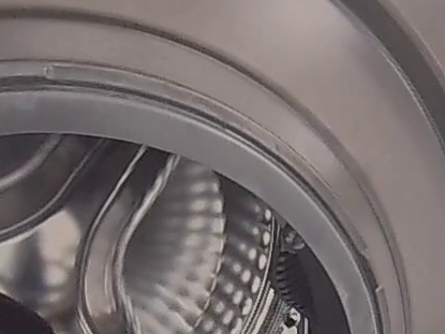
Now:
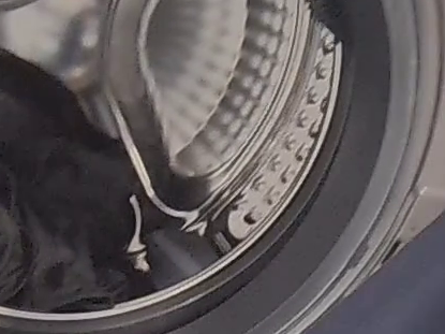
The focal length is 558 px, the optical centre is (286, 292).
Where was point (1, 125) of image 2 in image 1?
out of view
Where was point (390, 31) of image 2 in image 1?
[352, 331]
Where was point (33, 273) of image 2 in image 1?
out of view
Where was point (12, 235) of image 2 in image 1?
out of view
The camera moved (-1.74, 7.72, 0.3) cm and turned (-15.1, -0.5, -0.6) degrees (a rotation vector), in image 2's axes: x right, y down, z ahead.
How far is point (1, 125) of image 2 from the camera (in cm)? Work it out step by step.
Same point in image 1: out of view, so can't triangulate
Depth ~ 45.5 cm
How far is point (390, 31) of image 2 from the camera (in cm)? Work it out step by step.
Same point in image 1: (352, 331)
Lens distortion: too large to triangulate
Depth ~ 25.4 cm
